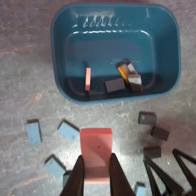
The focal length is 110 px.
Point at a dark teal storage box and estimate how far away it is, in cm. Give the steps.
Pixel: (56, 50)
Opposite edges: (52, 56), (180, 45)
Span in pixels = √((180 − 52)² + (56 − 45)²) = 128 px
Actual span ≈ 24.5 cm
Distance from the camera = focal length × actual span / span in pixels = 110 × 24.5 / 128 = 21.1 cm
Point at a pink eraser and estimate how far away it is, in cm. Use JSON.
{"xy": [95, 144], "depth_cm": 8.6}
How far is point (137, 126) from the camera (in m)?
0.284
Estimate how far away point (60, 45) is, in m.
0.219
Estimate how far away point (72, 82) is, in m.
0.249
